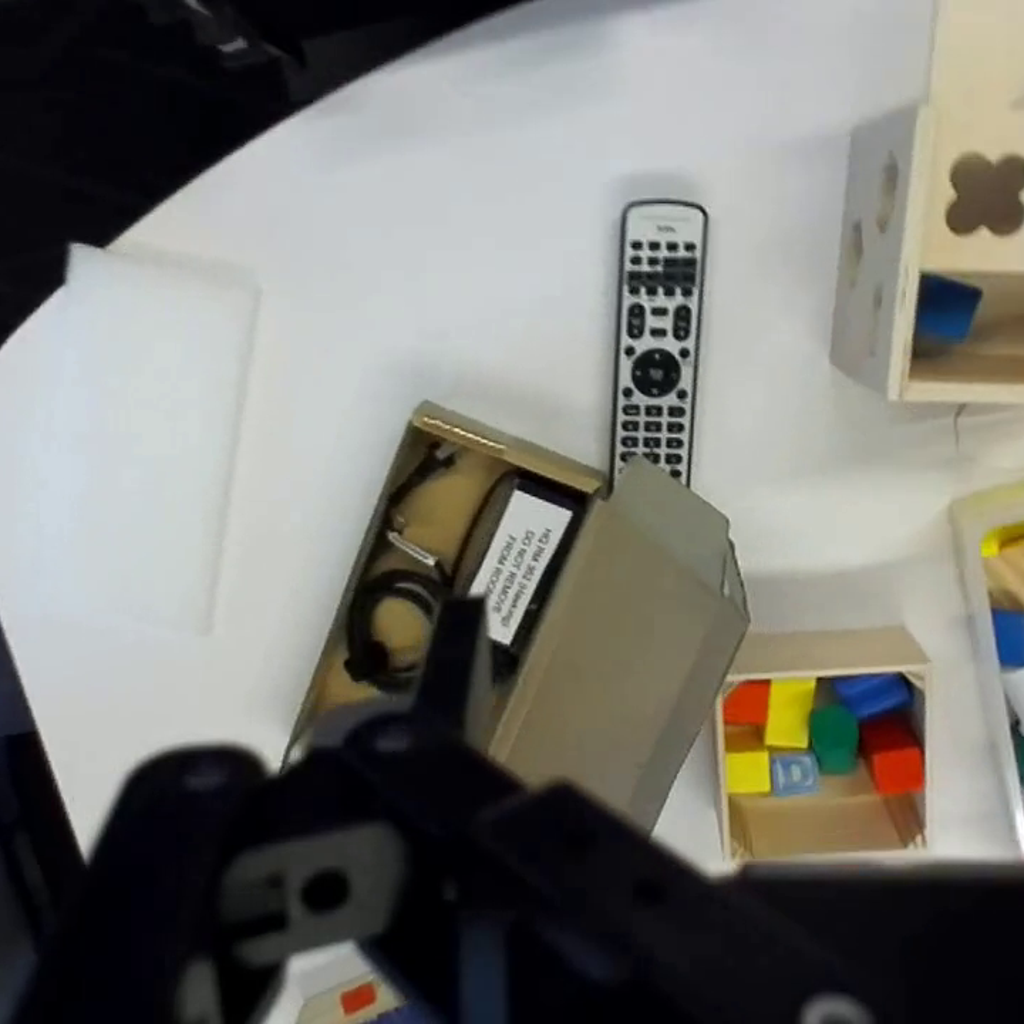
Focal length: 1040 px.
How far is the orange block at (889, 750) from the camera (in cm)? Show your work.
Actual span ≈ 4.7 cm
Edges: (879, 718), (904, 793)
Span in pixels = √((904 − 879)² + (793 − 718)²) = 79 px
Depth = focal length × actual span / span in pixels = 1040 × 4.7 / 79 = 61.9 cm
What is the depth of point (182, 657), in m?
0.706
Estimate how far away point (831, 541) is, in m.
0.672
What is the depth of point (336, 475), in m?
0.672
